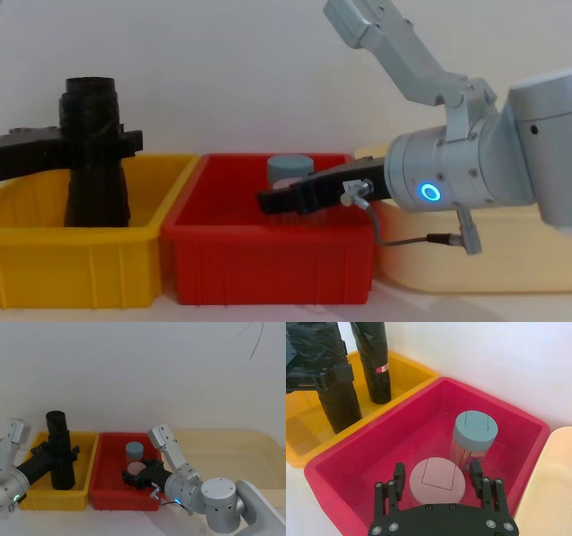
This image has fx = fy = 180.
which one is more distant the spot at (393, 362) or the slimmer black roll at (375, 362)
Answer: The spot at (393, 362)
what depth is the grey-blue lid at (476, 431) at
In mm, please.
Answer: 193 mm
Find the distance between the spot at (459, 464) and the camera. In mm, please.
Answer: 226 mm
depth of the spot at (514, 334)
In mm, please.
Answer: 210 mm
